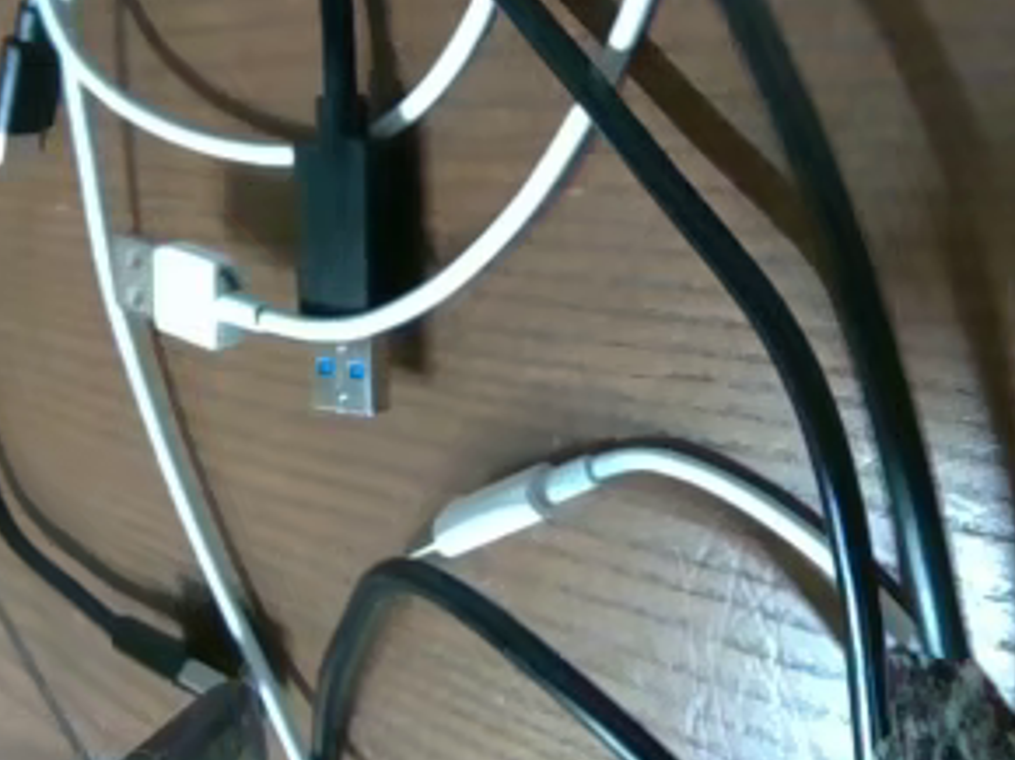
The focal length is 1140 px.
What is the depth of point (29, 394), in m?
0.25
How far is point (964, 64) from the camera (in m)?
0.11
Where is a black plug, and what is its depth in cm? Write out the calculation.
Position in the image: (26, 89)
Edge pixels: (24, 5), (24, 134)
Apparent size = 134 - 5 = 129 px
Physical size ~ 2.4 cm
Distance = focal length * physical size / apparent size = 1140 * 2.4 / 129 = 21.2 cm
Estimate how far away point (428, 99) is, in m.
0.15
